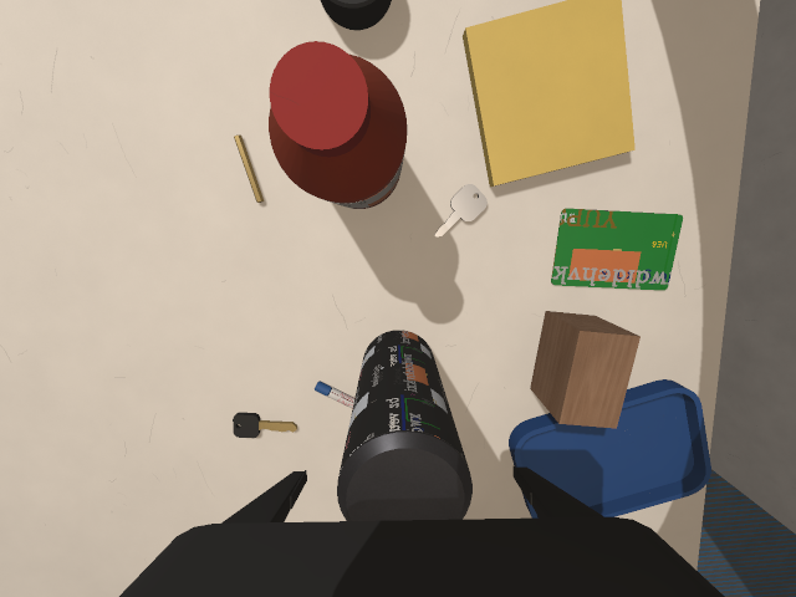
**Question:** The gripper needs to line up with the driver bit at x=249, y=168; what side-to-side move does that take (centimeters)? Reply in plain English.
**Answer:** The horizontal offset in the image from the tool tip to the driver bit at x=249, y=168 is 10.3 centimeters left.

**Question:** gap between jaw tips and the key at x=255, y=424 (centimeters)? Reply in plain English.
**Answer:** Measured from the fingertips, the key at x=255, y=424 is 17.6 centimeters away.

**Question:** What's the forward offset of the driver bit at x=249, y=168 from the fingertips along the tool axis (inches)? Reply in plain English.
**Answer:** The along-axis distance from the fingertips to the driver bit at x=249, y=168 works out to 3.5 inches.

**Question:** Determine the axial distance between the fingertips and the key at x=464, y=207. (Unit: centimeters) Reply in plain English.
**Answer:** Projected onto the approach axis, the distance from the fingertips to the key at x=464, y=207 comes to 10.0 centimeters.

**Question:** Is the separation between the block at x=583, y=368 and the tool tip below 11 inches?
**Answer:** yes

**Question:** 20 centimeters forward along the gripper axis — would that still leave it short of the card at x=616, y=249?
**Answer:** no

